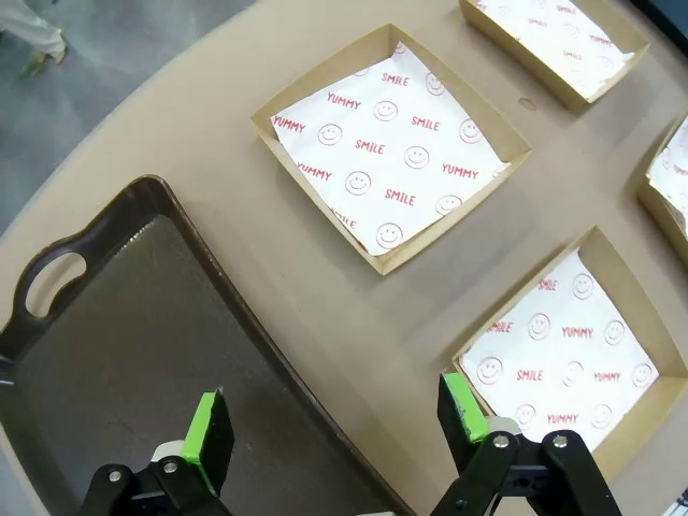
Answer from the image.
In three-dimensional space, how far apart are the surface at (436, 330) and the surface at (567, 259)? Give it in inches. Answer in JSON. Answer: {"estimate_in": 4.2}
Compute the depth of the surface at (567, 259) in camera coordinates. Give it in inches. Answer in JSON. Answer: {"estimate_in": 9.6}
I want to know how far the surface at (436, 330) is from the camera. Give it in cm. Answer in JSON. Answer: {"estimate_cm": 24.5}
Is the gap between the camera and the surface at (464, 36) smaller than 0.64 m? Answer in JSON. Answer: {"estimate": true}
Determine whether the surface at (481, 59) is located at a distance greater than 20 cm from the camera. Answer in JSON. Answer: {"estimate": true}
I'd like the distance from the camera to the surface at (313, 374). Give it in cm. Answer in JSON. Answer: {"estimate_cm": 24.8}
